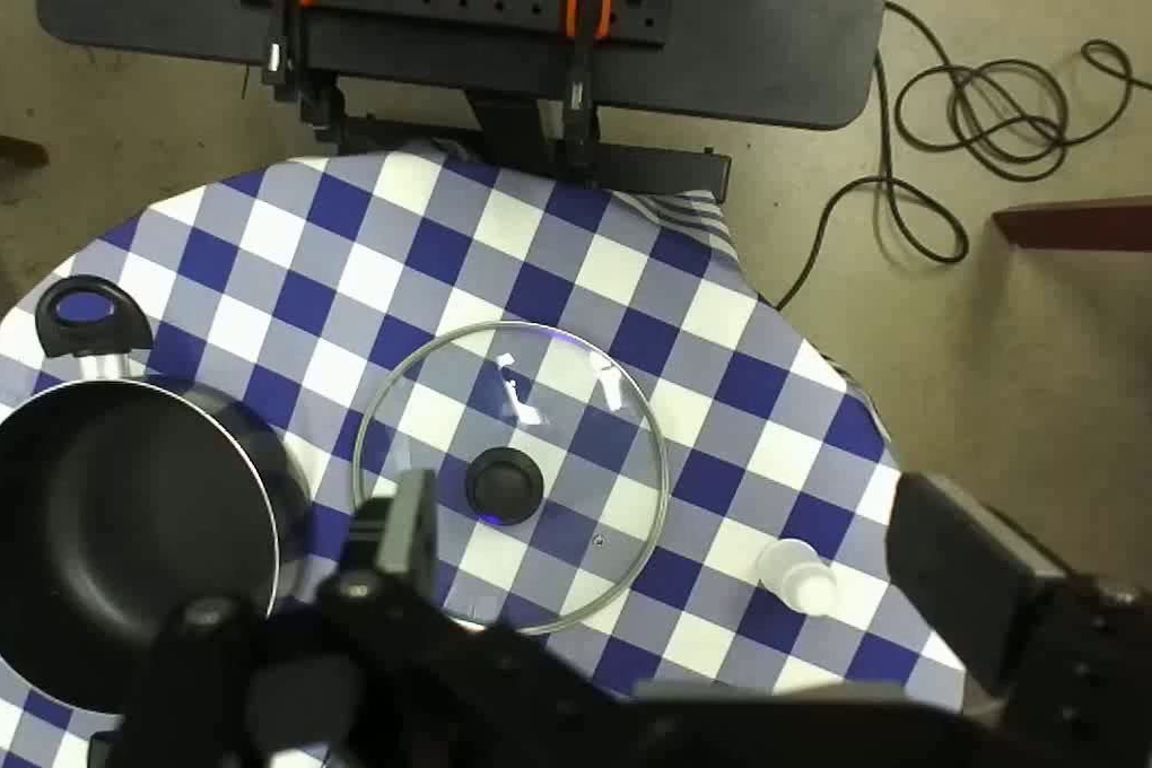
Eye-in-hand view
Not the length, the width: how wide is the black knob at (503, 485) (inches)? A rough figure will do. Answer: 2 inches.
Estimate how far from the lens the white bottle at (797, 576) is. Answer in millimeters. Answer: 544 millimeters.
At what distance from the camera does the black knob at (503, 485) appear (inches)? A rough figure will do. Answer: 23 inches.
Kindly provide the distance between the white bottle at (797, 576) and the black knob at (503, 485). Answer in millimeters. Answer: 204 millimeters.
